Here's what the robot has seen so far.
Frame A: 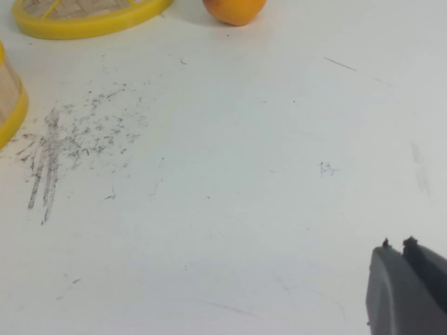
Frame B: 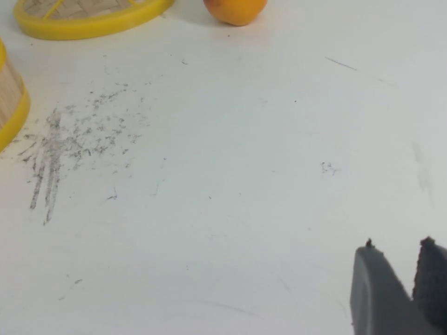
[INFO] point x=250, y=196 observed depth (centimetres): 28.7
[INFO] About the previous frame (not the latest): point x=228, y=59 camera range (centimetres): 42.4
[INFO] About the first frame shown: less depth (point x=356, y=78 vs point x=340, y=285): point x=340, y=285
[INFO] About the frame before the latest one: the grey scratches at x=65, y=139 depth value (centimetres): 35.7
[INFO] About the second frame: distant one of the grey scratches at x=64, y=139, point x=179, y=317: grey scratches at x=64, y=139
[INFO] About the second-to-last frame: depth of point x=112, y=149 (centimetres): 34.1
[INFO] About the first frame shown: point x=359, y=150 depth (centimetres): 30.8
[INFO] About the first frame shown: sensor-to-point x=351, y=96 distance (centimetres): 35.7
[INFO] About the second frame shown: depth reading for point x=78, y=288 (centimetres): 25.6
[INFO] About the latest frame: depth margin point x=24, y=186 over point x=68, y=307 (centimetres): 8.5
